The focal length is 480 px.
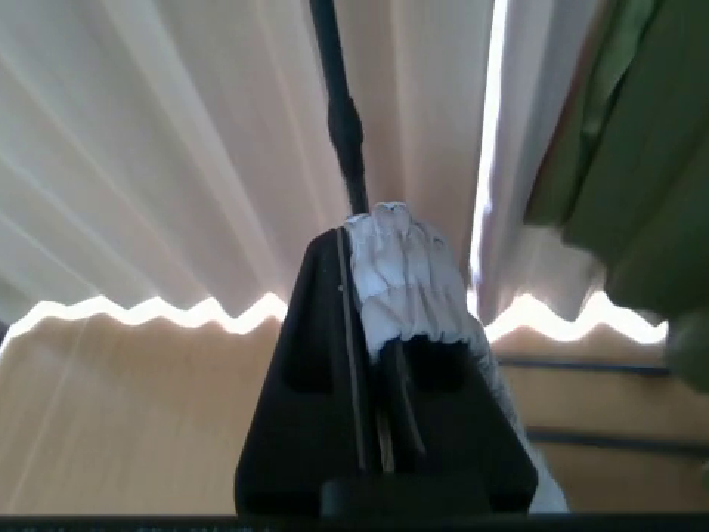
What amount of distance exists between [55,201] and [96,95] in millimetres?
308

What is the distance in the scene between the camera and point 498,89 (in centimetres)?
61.3

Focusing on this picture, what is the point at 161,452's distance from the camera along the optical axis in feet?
3.860

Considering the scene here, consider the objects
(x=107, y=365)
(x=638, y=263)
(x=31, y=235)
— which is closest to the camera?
(x=638, y=263)

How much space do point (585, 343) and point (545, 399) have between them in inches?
6.40

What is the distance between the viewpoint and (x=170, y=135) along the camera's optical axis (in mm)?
776

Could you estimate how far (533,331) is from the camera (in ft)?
3.840

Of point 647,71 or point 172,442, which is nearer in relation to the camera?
point 647,71

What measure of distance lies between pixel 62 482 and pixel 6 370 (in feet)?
1.417

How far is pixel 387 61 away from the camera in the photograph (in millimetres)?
649

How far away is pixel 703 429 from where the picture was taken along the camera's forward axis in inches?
40.51

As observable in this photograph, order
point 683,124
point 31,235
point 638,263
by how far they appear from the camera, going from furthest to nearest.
1. point 31,235
2. point 638,263
3. point 683,124

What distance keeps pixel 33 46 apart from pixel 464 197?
0.652 m

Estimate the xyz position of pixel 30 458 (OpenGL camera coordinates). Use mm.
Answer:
(-876, -521, -1232)

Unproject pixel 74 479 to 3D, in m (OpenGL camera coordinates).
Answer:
(-0.720, -0.549, -1.182)

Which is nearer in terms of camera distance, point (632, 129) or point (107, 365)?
point (632, 129)

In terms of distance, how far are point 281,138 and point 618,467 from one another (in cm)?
92.6

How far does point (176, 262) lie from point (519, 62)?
2.687 feet

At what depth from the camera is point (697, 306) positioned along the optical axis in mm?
655

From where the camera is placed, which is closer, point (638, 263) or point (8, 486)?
point (638, 263)

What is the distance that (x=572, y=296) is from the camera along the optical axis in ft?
3.484

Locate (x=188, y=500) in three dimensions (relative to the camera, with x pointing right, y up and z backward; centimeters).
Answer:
(-39.6, -55.4, -111.4)

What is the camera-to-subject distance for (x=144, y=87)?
27.05 inches
